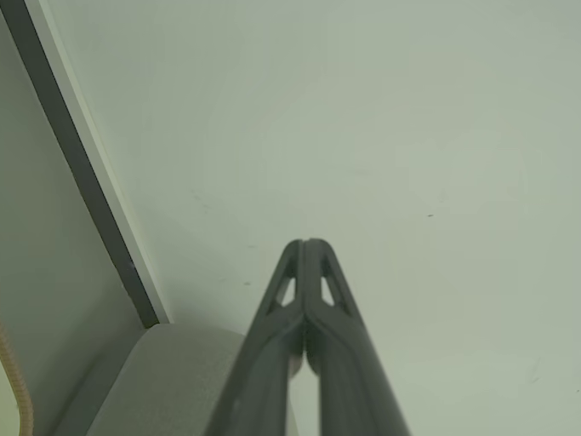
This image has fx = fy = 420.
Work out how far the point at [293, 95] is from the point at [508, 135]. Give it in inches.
approximately 12.7 inches
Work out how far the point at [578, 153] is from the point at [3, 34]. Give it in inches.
approximately 33.4 inches
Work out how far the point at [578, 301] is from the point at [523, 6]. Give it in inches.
approximately 20.9 inches
